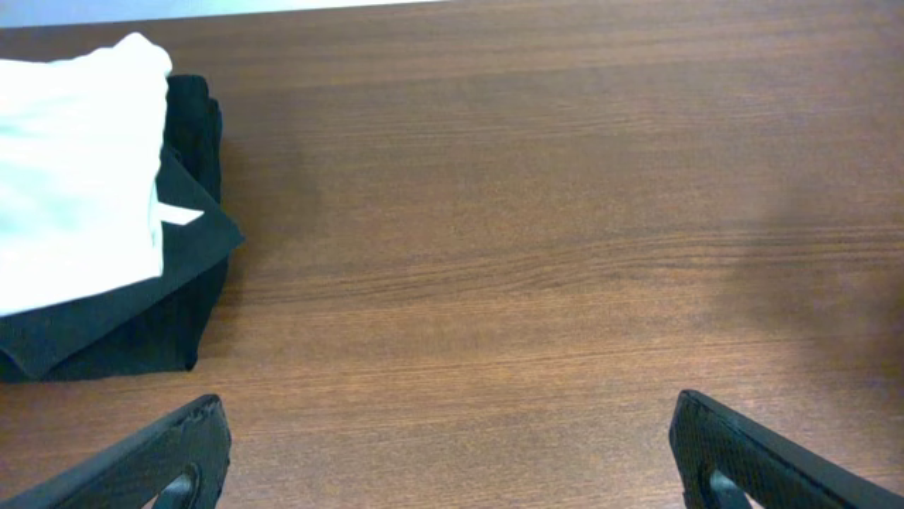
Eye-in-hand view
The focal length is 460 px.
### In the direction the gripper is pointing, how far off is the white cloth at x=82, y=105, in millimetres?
About 281 mm.

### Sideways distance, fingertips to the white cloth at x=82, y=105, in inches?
Left: 10.9 in.

